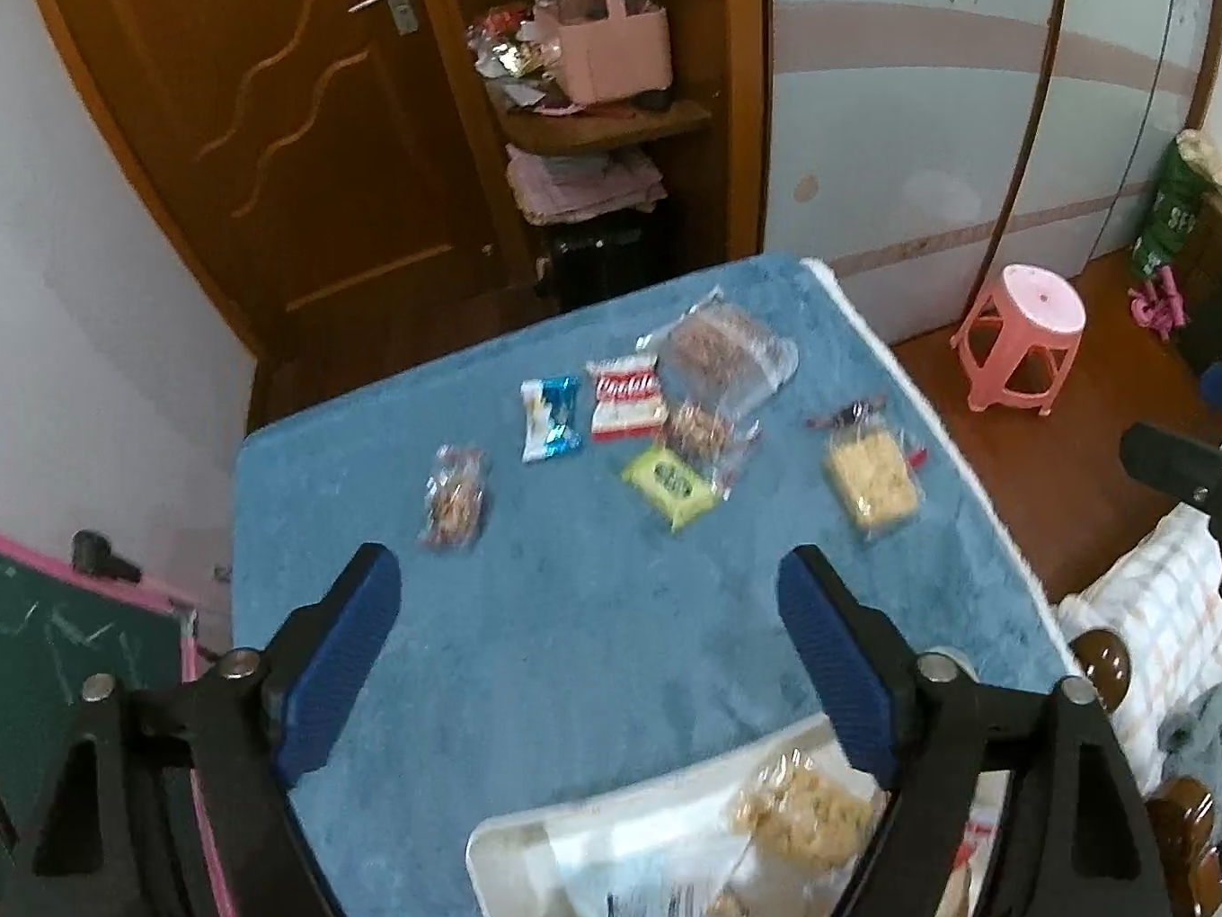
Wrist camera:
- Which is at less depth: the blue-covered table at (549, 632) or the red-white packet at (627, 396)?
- The nearer one is the blue-covered table.
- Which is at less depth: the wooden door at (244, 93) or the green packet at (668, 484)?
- The nearer one is the green packet.
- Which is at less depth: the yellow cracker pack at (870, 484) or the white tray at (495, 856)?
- The nearer one is the white tray.
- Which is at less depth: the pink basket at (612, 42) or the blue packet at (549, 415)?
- The nearer one is the blue packet.
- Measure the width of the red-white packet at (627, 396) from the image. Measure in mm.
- About 62 mm across.
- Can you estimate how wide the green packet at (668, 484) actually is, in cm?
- 4.5 cm
